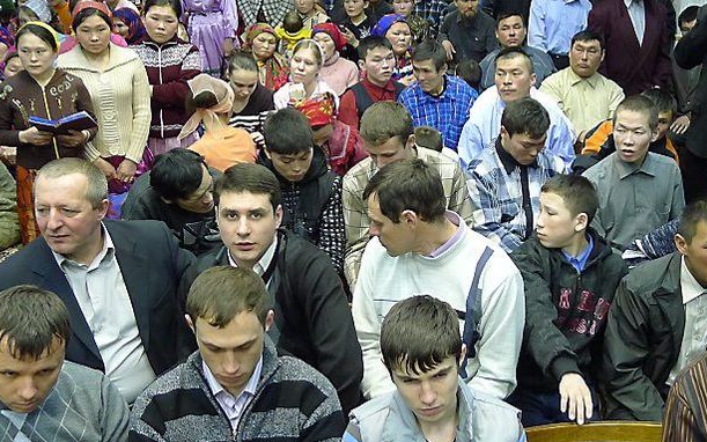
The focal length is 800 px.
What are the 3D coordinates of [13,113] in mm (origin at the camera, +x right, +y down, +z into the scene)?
(-1657, -526, 4128)

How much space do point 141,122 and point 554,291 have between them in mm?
2618

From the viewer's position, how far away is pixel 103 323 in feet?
8.25

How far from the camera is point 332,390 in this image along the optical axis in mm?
2083

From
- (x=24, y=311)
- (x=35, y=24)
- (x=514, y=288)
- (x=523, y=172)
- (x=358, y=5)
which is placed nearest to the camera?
(x=24, y=311)

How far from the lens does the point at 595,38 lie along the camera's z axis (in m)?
4.39

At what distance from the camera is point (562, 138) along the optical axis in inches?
148

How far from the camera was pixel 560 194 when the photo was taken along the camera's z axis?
2609mm

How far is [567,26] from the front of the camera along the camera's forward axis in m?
5.79

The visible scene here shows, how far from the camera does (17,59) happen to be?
5.01 m

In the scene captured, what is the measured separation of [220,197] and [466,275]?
2.63 feet

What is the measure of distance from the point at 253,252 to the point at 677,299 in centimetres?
132

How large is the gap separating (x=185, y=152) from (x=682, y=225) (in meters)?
1.81

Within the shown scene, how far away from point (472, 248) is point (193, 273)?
888 mm

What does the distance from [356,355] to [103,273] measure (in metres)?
0.81

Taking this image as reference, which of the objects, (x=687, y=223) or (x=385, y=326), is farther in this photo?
(x=687, y=223)

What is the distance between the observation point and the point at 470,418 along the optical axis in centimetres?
190

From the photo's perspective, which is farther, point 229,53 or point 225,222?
point 229,53

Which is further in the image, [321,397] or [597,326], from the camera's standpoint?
[597,326]

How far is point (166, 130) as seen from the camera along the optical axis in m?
4.71

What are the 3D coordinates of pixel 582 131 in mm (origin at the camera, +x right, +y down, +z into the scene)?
(1317, -516, 4501)

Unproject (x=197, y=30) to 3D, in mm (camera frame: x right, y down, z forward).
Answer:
(-1329, -1637, 7067)

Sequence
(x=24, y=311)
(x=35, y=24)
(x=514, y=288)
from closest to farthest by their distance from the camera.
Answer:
(x=24, y=311)
(x=514, y=288)
(x=35, y=24)
